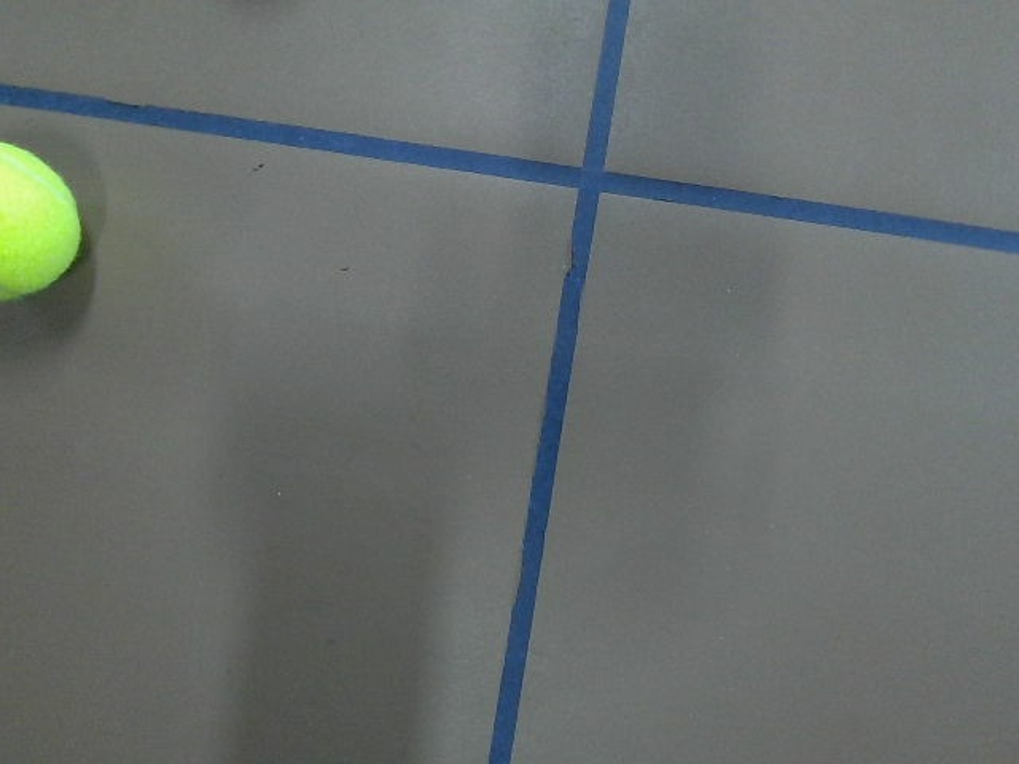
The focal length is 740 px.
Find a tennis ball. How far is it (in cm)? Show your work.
Pixel: (40, 229)
Opposite edges: (40, 159), (40, 288)
Apparent size = 288 − 159 = 129 px
True size ≈ 5.6 cm
Distance = focal length × true size ÷ apparent size = 740 × 5.6 ÷ 129 = 32.1 cm
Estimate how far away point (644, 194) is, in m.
0.35
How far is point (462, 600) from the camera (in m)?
0.35
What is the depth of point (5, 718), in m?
0.35
